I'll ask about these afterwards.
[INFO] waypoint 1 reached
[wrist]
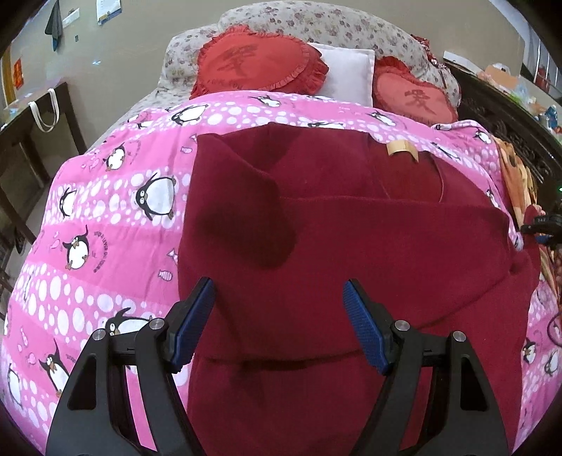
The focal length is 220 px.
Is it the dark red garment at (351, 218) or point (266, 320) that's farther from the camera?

The dark red garment at (351, 218)

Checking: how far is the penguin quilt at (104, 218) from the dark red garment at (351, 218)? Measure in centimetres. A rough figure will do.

~25 centimeters

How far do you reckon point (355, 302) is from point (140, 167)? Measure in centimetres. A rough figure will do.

~25 centimeters

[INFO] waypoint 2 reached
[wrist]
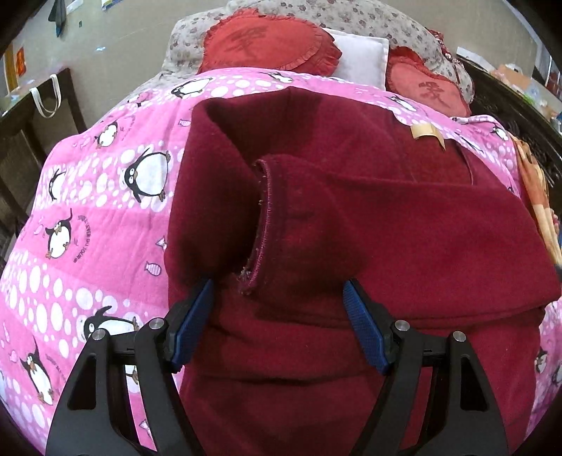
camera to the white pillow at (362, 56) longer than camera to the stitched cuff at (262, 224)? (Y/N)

Y

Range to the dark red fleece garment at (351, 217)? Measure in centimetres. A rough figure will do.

~12 centimeters

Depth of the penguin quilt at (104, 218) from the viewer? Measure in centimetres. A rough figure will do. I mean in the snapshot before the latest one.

~19 centimeters

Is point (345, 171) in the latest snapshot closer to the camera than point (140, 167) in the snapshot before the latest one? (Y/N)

Y

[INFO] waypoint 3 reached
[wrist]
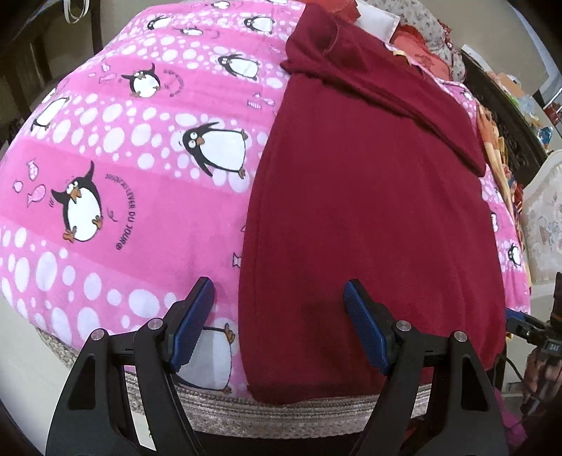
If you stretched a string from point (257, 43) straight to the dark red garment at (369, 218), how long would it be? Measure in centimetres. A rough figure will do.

~28 centimeters

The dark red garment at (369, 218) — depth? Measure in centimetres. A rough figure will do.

~16 centimeters

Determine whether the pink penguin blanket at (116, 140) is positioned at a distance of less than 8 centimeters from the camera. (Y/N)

N

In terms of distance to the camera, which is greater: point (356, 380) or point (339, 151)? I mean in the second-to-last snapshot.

Point (339, 151)

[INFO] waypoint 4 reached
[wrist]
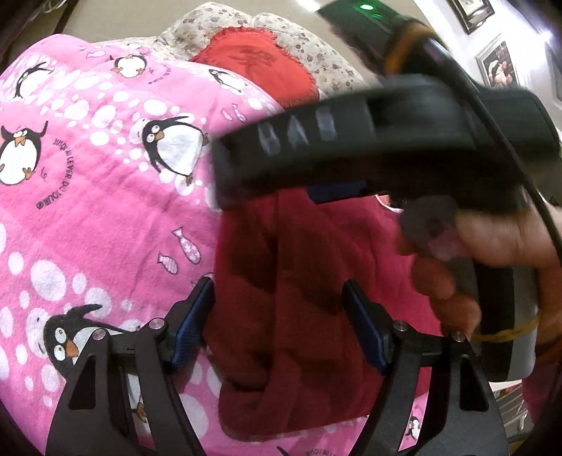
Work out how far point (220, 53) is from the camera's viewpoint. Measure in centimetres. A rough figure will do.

~45 centimeters

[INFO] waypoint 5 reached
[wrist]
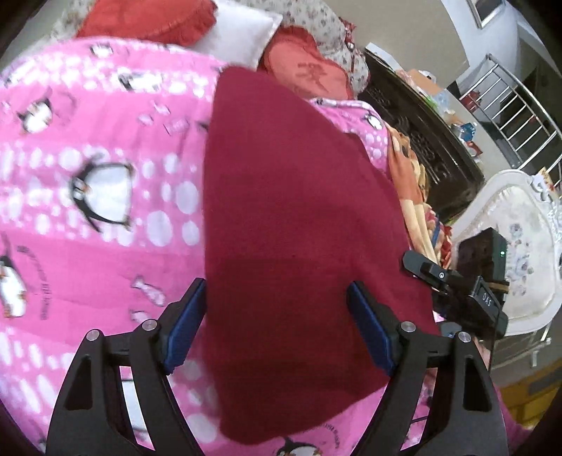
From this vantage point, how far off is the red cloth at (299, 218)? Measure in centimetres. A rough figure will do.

~13 centimeters

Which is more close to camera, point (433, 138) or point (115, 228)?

Point (115, 228)

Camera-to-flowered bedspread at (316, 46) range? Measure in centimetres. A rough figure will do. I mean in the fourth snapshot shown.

~61 centimeters

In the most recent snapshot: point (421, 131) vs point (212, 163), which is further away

Point (421, 131)

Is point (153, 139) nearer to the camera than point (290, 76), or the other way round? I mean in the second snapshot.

Point (153, 139)

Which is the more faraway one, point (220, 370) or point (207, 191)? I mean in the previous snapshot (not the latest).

Point (207, 191)

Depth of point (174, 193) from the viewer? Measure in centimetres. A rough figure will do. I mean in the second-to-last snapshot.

~12 centimeters

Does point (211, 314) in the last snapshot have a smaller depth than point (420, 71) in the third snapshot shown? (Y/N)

Y

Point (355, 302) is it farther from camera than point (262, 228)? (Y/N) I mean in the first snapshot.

N

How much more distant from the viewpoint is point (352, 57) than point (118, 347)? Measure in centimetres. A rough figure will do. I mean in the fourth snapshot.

~65 centimeters

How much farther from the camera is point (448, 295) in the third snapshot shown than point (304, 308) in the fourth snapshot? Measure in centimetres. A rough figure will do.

4 centimeters

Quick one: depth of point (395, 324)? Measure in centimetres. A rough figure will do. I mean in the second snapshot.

~7 centimeters

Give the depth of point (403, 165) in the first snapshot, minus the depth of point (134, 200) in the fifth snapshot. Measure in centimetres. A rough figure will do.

9 centimeters

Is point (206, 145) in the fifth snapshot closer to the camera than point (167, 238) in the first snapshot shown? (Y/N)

Y

